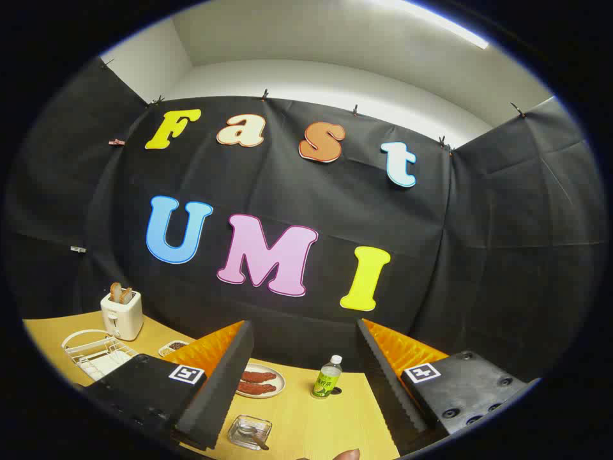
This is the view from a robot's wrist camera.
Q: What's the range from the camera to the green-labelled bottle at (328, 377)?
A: roughly 428 millimeters
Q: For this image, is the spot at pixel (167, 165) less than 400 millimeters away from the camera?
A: nope
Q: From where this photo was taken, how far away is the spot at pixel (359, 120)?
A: roughly 899 millimeters
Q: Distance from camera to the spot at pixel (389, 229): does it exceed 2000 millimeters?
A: nope
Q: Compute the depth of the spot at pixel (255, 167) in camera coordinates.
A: roughly 815 millimeters
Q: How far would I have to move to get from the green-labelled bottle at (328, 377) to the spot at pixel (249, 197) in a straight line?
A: roughly 760 millimeters
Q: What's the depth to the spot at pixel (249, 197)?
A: roughly 796 millimeters
